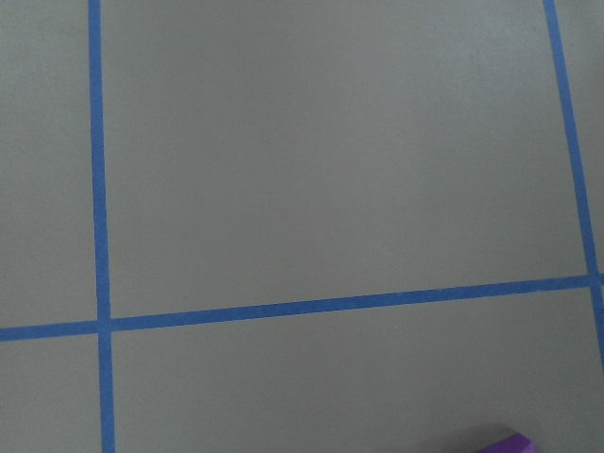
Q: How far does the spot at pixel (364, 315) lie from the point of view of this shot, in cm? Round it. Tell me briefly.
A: The spot at pixel (364, 315) has a depth from the camera of 35 centimetres.
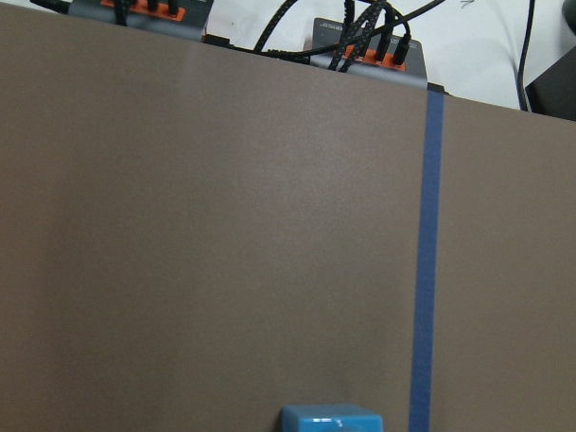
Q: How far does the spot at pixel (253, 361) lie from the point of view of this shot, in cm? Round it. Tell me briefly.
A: The spot at pixel (253, 361) has a depth from the camera of 19 centimetres.
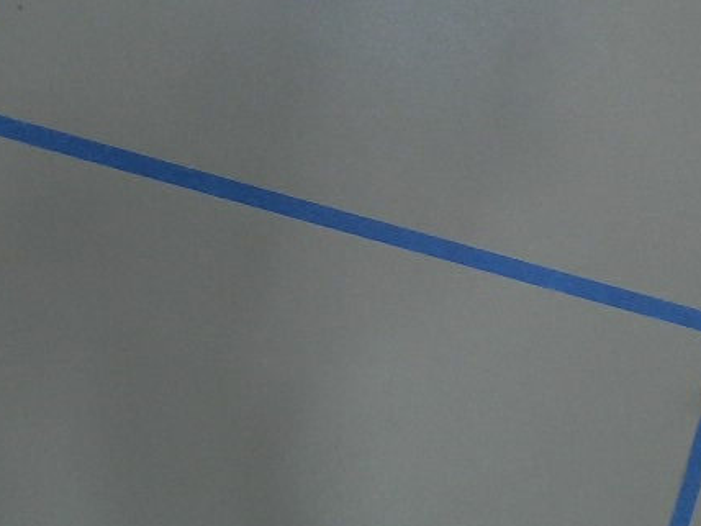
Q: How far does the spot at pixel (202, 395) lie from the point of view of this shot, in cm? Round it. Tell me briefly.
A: The spot at pixel (202, 395) has a depth from the camera of 37 centimetres.
